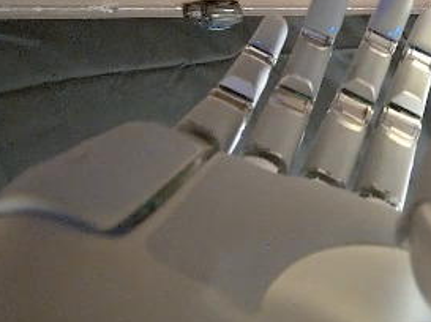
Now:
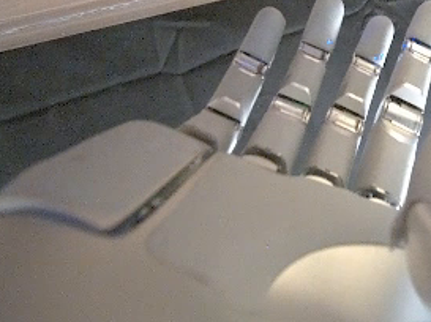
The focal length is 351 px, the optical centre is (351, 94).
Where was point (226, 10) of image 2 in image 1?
[65, 31]
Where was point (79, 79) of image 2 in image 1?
out of view
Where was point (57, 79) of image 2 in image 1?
out of view
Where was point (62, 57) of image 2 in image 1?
out of view
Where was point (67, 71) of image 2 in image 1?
out of view
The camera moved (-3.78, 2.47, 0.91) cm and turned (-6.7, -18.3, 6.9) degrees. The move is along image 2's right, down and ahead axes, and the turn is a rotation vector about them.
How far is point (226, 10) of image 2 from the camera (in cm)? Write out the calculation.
Match in image 1: (65, 31)
Lens distortion: small, but non-square pixels can throw off triangulation
Estimated depth: about 66.1 cm
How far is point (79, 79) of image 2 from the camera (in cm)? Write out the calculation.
Match in image 1: out of view, so can't triangulate
Estimated depth: about 63.6 cm
